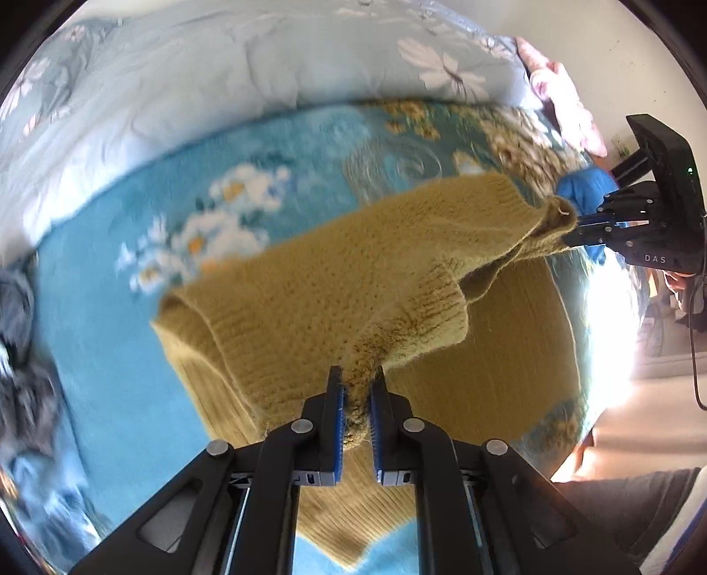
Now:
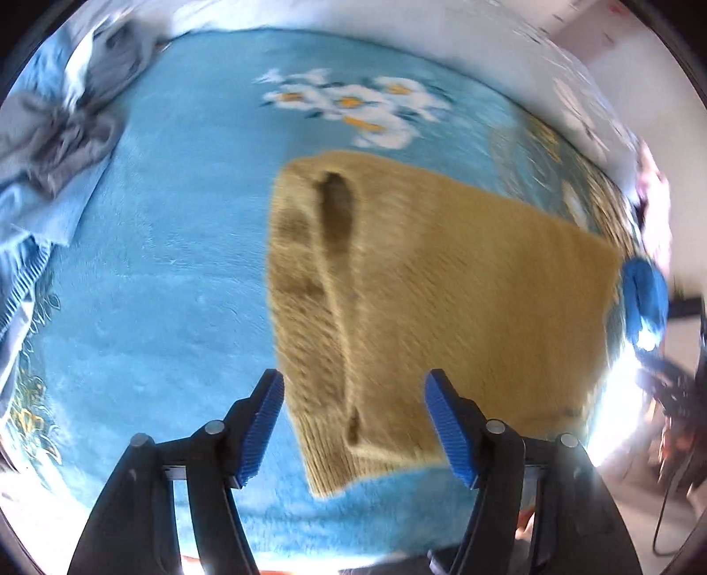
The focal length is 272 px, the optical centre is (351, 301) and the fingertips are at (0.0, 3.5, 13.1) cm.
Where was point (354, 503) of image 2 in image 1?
[382, 554]
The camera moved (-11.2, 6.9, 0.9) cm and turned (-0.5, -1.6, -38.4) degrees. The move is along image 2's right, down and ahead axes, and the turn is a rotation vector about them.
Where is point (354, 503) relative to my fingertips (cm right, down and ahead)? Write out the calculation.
Same point in image 1: (382, 554)
Lens distortion: too large to triangulate
Estimated depth ≈ 14.0 cm
Right of the camera ≈ 0.2 cm
Down from the camera ≈ 13.0 cm
Offset = (right, down, depth) − fingertips = (0.2, 13.0, 14.0) − (0.0, 3.5, 13.1) = (0.2, 9.5, 0.9) cm
Between the fingers? no
